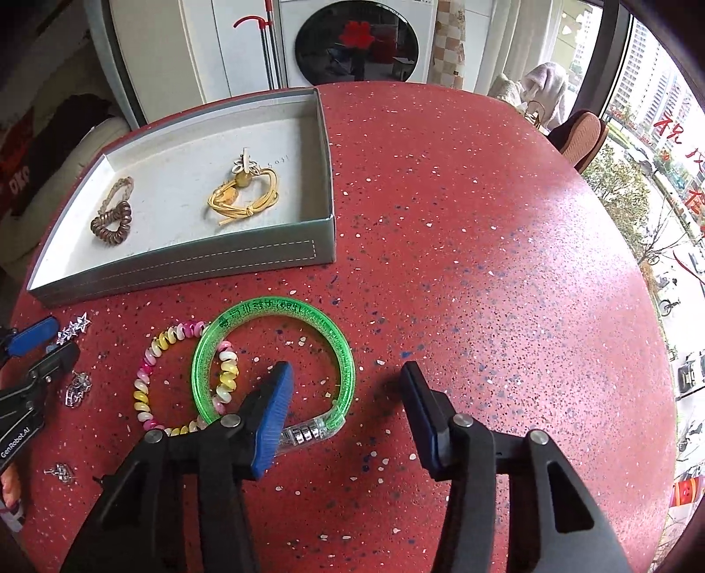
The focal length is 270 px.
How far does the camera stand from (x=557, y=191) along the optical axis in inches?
7.90

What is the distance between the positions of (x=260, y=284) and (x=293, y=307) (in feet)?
0.108

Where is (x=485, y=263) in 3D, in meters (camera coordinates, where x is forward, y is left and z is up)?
(0.157, -0.091, 0.024)

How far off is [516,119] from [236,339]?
46.1 centimetres

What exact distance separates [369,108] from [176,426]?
0.349 meters

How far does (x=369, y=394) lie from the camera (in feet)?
0.404

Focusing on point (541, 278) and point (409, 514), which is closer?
point (409, 514)

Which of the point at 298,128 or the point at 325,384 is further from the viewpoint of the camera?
the point at 298,128

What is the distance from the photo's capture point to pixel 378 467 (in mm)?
107

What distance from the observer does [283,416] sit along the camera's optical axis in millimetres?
96

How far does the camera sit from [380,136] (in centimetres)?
22.6

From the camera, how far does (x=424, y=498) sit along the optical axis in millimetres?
98

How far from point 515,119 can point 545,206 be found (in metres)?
0.227

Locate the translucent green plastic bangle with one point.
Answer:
(273, 308)

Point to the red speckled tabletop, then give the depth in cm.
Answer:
(485,264), 15.7 cm

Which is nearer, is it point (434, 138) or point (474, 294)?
point (474, 294)

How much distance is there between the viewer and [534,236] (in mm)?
170

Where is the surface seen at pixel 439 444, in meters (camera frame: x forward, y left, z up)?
(0.068, -0.028, -0.042)

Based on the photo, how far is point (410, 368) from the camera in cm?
10.8
